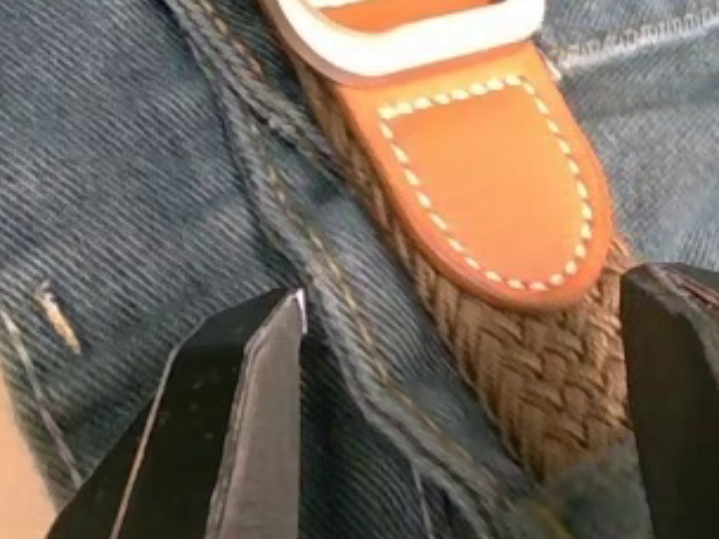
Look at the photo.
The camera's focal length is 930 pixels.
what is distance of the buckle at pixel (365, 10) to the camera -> about 11.4 cm
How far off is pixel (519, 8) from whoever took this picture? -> about 11.9 cm
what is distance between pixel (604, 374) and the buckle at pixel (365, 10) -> about 5.3 cm
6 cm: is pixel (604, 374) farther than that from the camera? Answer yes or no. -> yes
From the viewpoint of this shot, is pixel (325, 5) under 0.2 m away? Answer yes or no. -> yes
